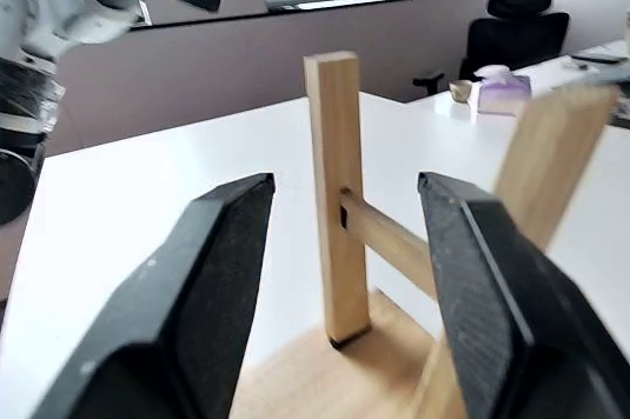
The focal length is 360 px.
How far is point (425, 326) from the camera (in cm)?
29.6
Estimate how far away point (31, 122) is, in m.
0.287
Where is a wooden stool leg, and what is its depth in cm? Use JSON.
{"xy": [331, 73], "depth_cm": 22.9}
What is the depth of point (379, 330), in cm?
27.1
